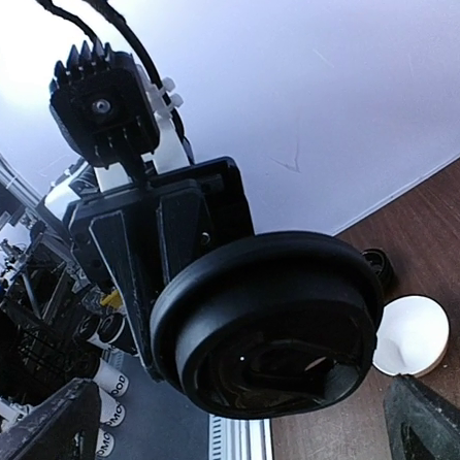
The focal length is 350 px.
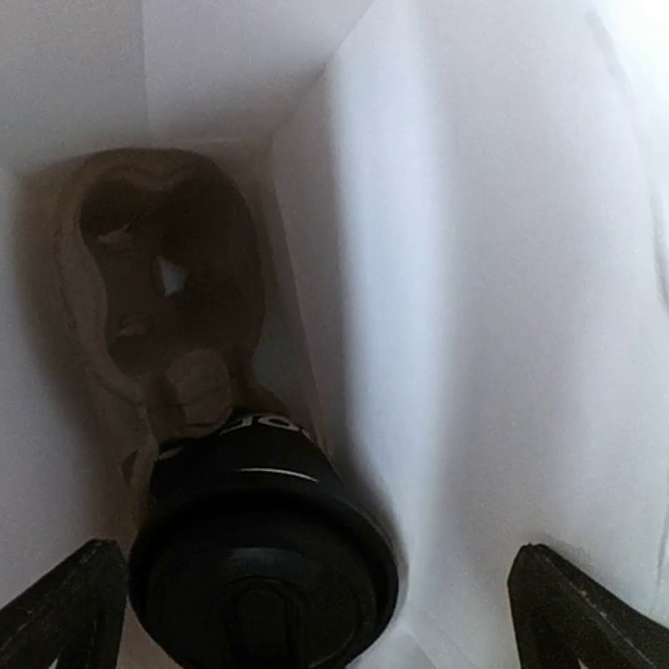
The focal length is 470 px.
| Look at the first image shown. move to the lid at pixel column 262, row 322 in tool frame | 0.6 cm to the right, 1.8 cm up, 1.7 cm forward |
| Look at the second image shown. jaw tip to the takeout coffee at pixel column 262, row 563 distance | 2.5 cm |
